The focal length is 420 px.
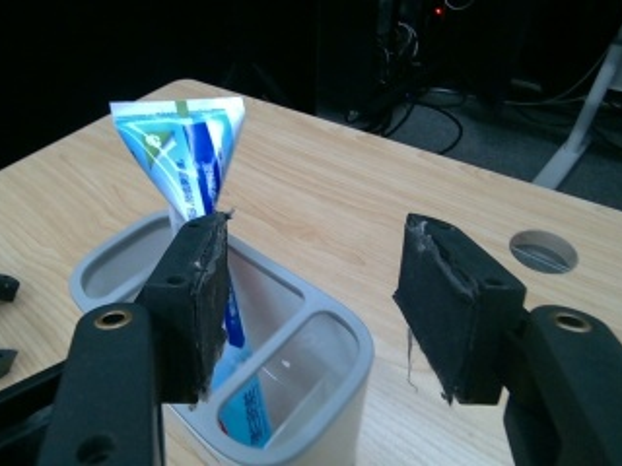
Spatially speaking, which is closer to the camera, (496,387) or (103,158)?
(496,387)

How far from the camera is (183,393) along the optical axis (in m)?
0.08

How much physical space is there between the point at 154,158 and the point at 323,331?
10.5 cm

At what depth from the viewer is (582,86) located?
1.64 metres

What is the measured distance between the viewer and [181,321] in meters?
0.07

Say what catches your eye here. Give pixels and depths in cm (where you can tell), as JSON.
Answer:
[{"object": "holder", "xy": [327, 399]}, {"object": "tube", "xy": [187, 162], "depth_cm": 17.5}]

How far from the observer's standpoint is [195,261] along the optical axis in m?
0.08

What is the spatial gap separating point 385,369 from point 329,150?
0.868 feet

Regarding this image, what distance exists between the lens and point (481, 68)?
1535 mm

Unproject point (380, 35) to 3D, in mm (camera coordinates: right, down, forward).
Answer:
(256, -741, 1602)

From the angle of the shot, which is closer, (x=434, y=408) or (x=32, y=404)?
(x=32, y=404)

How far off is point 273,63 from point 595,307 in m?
1.40

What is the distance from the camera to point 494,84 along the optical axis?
1.46 meters

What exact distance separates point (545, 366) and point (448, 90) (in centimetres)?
202.2

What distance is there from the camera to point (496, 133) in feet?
5.37

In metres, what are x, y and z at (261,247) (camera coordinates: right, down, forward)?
(-0.044, 0.013, 0.369)

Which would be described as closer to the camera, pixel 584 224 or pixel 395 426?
pixel 395 426

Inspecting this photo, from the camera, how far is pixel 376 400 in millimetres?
269
